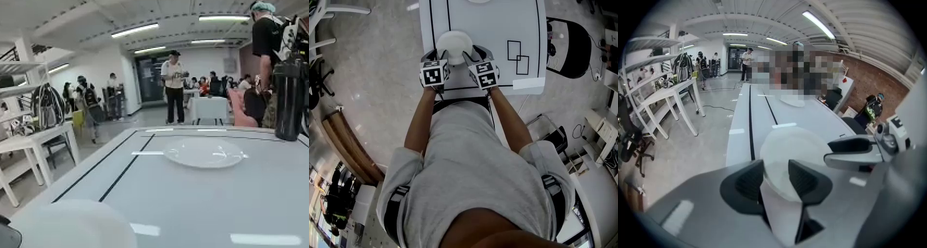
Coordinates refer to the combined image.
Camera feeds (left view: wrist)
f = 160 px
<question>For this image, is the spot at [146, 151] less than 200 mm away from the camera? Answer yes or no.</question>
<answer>No</answer>
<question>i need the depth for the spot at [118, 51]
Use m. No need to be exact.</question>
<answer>I'd estimate 5.83 m.</answer>
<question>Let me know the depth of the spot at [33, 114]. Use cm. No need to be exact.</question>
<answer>Roughly 124 cm from the viewpoint.</answer>
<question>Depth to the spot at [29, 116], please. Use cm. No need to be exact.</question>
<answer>About 121 cm from the camera.</answer>
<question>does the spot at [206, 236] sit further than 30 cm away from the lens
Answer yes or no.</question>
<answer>No</answer>
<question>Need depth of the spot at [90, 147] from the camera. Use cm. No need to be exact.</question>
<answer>Looks like 320 cm.</answer>
